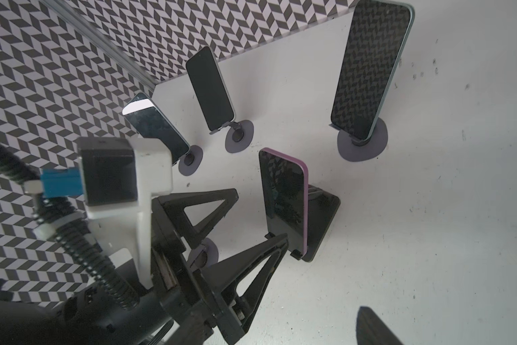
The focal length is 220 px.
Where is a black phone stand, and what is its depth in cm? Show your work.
Location: (324, 203)
Edges: (306, 261), (325, 191)
Size in pixels = √((325 - 306)² + (261 - 191)²) = 73 px
Physical size ≈ 11.7 cm
Depth = focal length × physical size / size in pixels = 220 × 11.7 / 73 = 35.3 cm
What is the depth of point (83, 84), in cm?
70.0
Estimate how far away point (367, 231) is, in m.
0.34
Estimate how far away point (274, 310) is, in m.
0.37
